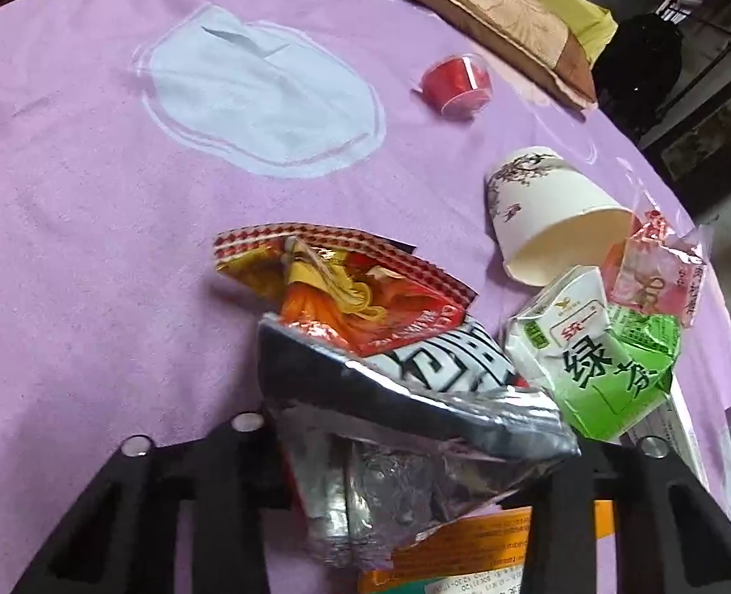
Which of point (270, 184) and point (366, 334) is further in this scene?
point (270, 184)

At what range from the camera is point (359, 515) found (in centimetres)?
7.4

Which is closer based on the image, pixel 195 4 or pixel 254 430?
pixel 254 430

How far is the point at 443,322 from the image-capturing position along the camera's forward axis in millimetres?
102

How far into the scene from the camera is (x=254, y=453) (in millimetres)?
81

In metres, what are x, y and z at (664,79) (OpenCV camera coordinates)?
(1.732, -1.220, 1.444)

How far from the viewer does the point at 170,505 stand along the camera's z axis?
7.0 centimetres

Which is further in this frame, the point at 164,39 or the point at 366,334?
the point at 164,39

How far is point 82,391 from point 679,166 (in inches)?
83.04

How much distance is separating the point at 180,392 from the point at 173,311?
0.087 ft

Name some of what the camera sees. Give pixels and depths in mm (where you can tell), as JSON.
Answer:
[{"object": "red-and-silver snack bag", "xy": [390, 384], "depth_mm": 64}, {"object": "orange box", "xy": [458, 571], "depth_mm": 92}, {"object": "purple cloth", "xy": [54, 229]}]

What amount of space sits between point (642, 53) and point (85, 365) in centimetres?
256.8

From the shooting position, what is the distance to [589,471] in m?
0.064

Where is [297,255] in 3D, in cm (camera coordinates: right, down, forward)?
(-1.8, -1.1, 10.3)

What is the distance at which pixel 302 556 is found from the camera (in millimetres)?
98

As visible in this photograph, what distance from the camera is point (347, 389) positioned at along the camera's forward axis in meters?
0.066

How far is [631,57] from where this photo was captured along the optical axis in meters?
1.503

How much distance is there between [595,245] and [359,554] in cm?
17.9
